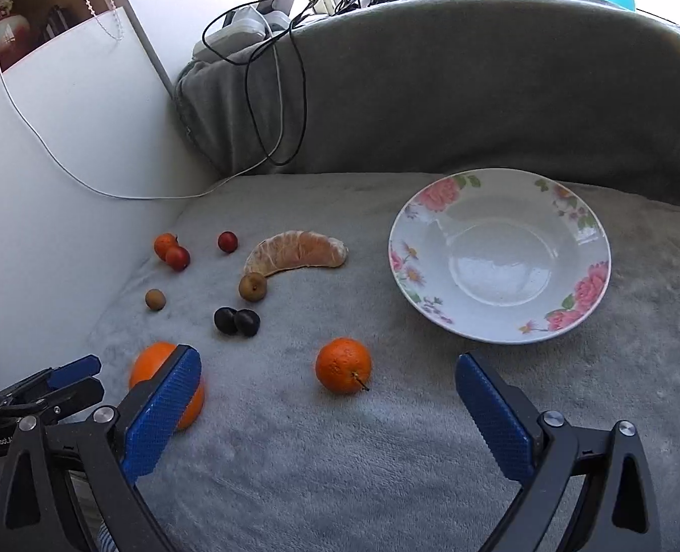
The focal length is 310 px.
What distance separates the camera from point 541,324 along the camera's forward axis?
6.46 inches

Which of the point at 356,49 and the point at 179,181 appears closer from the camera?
the point at 356,49

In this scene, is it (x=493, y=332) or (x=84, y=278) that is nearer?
(x=493, y=332)

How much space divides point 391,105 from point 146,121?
381mm

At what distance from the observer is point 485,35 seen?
0.661 ft

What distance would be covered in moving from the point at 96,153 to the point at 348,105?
36.5 cm

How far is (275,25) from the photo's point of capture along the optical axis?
331mm

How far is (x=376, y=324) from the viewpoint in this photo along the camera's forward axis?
0.234 metres

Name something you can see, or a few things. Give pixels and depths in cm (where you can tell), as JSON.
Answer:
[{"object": "white wall", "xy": [20, 171]}, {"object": "grey cushioned backrest", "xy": [473, 95], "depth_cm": 25.9}, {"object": "small tangerine", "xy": [343, 365], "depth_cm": 18.7}, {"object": "flowered white bowl", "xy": [423, 257], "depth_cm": 23.8}]

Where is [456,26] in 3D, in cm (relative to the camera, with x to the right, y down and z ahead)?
(11.4, -23.2, 20.8)

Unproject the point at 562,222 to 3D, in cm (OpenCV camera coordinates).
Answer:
(18.9, -4.3, 21.1)

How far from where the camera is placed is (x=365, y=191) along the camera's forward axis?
344 mm

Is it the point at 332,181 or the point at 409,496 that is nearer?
the point at 409,496

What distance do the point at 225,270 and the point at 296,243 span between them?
98 mm

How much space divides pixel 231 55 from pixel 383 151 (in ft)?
0.817

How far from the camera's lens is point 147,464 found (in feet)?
0.204

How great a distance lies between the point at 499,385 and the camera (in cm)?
8.3

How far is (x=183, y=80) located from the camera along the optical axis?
14.80 inches
